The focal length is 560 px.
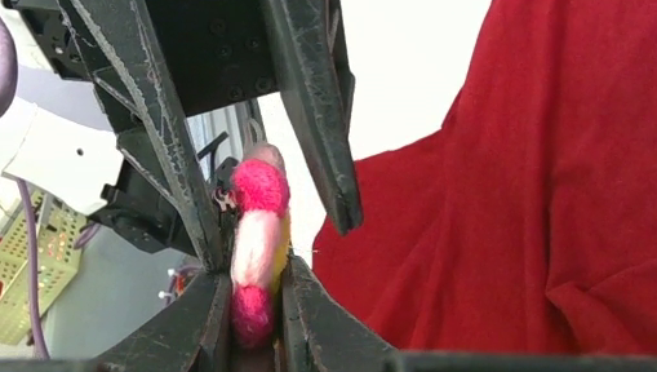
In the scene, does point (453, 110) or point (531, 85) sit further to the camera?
point (453, 110)

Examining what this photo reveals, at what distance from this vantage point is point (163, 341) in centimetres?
8.3

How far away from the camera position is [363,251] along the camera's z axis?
42.3cm

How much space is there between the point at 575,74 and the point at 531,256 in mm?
117

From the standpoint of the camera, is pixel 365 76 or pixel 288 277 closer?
pixel 288 277

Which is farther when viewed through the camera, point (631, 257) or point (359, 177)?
point (359, 177)

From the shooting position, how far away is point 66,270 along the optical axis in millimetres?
884

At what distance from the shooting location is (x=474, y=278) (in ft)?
1.131

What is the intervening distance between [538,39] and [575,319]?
183 mm

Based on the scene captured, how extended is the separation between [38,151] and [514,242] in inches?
14.33

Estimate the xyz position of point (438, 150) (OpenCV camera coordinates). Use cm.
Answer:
(7.6, -2.5, 40.7)

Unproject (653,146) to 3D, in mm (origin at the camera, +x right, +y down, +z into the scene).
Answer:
(164, -20, 302)

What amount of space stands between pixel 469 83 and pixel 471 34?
0.184 feet

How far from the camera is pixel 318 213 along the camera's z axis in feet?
1.611

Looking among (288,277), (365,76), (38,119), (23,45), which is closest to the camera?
(288,277)

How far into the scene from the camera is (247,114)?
0.661 metres

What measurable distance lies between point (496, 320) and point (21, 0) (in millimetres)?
303

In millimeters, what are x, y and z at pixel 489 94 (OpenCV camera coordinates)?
(106, -60, 388)

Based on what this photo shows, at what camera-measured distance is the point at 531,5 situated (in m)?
0.393

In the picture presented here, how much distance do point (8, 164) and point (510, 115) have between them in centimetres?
38.1

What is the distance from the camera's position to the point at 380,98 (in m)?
0.491

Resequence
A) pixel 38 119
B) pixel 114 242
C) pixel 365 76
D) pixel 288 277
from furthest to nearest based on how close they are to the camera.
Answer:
1. pixel 114 242
2. pixel 365 76
3. pixel 38 119
4. pixel 288 277

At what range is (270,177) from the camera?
127 millimetres
